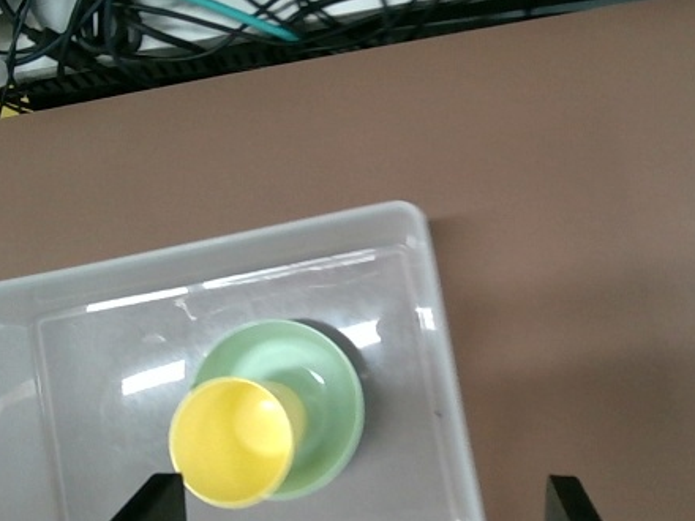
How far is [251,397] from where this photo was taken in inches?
16.61

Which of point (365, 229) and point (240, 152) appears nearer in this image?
point (365, 229)

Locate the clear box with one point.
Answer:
(449, 417)

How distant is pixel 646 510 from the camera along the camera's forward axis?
41.5 centimetres

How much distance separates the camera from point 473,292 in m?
0.45

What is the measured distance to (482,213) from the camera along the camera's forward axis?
45.5cm

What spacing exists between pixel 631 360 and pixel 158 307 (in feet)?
1.17

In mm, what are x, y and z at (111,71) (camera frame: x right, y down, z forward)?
(-190, -153, 519)

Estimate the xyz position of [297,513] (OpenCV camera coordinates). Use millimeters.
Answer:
(-36, 187, 450)

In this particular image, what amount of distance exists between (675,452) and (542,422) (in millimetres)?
98

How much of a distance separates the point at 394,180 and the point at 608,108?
0.565 ft

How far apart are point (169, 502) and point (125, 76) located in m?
0.46

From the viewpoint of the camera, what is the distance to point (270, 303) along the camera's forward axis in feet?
1.54

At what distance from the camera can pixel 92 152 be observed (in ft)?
1.65

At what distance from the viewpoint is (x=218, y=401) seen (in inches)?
15.86

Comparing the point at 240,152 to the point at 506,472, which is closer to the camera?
the point at 506,472

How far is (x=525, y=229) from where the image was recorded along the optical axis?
1.474 ft

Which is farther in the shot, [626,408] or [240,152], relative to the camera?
[240,152]
